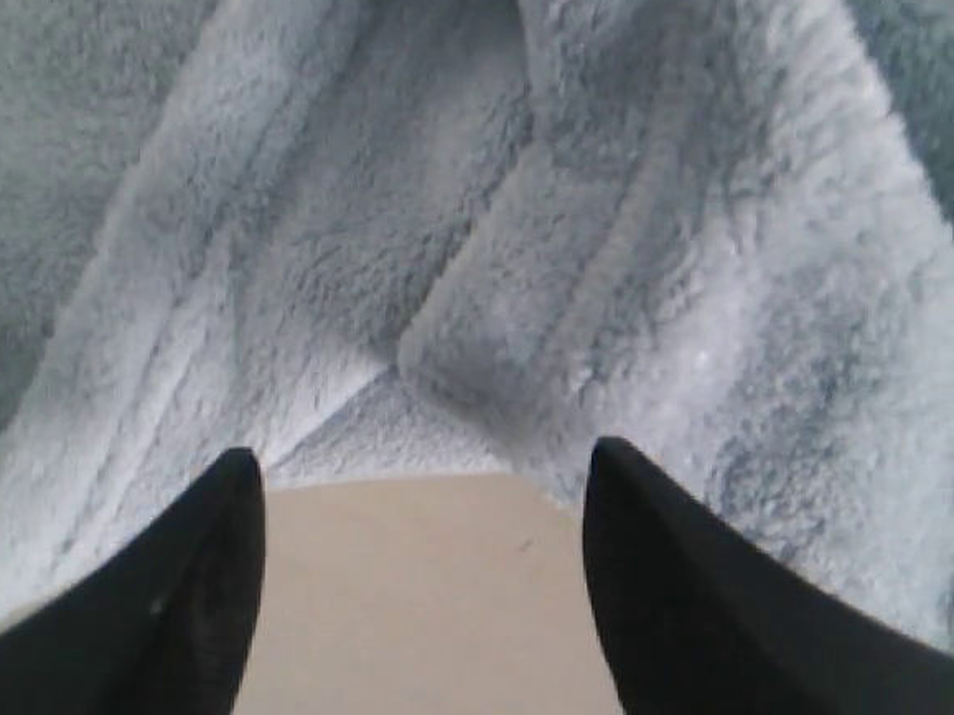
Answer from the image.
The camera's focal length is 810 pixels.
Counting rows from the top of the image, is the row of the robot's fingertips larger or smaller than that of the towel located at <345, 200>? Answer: larger
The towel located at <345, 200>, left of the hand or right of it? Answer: left
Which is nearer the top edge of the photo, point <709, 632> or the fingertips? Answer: the fingertips
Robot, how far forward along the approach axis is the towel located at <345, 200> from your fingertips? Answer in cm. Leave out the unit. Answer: 6.2
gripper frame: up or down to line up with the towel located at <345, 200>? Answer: up
